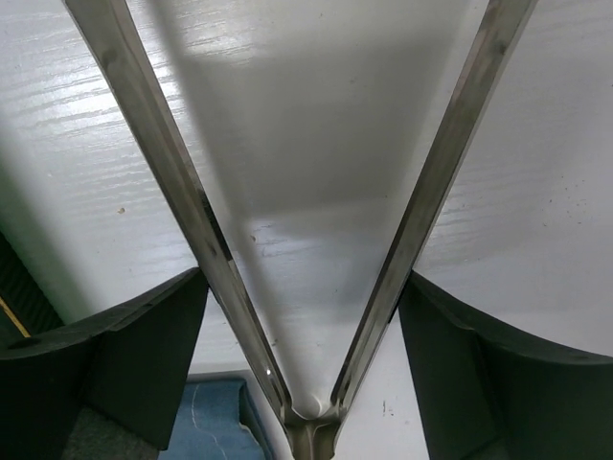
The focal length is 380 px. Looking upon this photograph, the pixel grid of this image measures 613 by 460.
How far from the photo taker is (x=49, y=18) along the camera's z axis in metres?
0.102

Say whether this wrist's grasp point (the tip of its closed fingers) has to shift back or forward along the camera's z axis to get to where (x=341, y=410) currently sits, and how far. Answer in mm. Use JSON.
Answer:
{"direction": "forward", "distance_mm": 35}

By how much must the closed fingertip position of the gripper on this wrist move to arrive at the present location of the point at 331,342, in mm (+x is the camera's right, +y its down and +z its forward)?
(13, 32, 18)

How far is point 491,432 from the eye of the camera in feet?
0.226

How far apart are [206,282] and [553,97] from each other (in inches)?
5.26

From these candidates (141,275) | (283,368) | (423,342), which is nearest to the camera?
(423,342)

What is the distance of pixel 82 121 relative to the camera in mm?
117

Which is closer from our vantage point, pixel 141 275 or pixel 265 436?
pixel 141 275

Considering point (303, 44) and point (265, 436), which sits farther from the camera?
point (265, 436)

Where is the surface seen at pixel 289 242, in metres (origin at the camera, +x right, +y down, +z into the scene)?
(-0.009, 0.006, 0.140)

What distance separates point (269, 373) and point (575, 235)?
0.133 m

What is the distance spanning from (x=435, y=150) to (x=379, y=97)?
0.024 m

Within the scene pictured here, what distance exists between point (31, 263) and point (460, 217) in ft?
0.540

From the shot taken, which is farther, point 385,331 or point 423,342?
point 385,331

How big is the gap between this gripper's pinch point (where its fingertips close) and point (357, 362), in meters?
0.048

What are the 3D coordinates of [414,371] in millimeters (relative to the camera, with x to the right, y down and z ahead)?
(32, 46, 120)

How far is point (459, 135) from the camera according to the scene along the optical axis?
112 millimetres

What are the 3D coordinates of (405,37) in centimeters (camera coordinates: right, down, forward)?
(2.5, -5.3, 10.4)

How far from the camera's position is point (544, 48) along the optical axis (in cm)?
10.5

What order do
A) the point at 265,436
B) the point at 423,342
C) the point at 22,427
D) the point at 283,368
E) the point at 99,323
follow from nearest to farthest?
the point at 22,427, the point at 99,323, the point at 423,342, the point at 283,368, the point at 265,436

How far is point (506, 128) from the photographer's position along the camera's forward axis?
117 mm

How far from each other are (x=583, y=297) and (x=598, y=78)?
89mm

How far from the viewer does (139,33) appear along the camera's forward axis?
0.340ft

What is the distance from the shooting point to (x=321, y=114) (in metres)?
0.115

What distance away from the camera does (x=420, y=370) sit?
0.112 m

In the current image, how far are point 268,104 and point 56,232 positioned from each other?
94 mm

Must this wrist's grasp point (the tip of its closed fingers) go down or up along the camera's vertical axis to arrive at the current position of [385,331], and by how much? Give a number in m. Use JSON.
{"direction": "down", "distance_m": 0.023}
